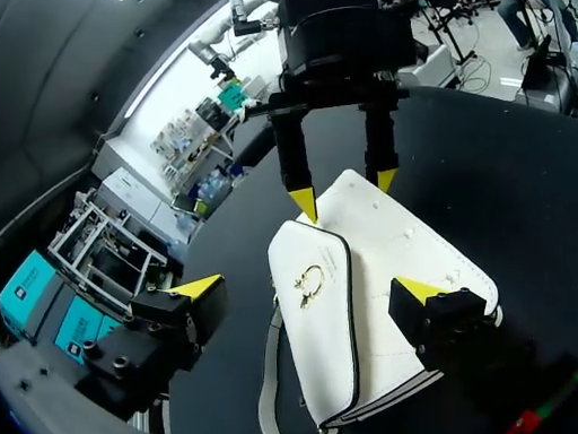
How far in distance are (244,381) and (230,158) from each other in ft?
15.406

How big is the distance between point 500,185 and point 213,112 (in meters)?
4.885

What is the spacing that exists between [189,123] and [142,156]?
53.64 inches

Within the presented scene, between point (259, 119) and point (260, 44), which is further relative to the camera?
point (260, 44)

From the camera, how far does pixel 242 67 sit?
3.906m

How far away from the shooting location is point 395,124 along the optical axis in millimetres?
305

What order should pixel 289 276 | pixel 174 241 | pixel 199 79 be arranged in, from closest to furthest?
pixel 289 276 → pixel 174 241 → pixel 199 79

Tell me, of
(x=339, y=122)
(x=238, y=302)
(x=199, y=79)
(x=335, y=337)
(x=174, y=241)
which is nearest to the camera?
(x=335, y=337)

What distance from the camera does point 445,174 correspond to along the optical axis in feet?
0.643

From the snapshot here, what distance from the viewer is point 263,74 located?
13.335ft

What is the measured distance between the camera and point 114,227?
9.807 ft

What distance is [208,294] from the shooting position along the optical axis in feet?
0.303

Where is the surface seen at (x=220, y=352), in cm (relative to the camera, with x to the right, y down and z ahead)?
(-10.0, 19.4, 29.4)

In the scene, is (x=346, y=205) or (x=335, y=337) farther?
(x=346, y=205)

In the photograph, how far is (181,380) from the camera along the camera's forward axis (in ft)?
1.046

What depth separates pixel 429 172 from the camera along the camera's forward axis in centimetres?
21.4

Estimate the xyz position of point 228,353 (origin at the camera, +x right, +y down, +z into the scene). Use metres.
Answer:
(-0.084, 0.185, 0.279)

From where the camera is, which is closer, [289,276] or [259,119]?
[289,276]

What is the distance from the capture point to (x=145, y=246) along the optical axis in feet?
10.505

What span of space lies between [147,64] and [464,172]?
5.483 meters

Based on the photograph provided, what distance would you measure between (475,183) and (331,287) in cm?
15.6

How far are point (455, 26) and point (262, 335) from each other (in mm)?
3645

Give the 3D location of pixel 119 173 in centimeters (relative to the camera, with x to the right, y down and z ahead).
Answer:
(-340.4, -77.2, 381.8)
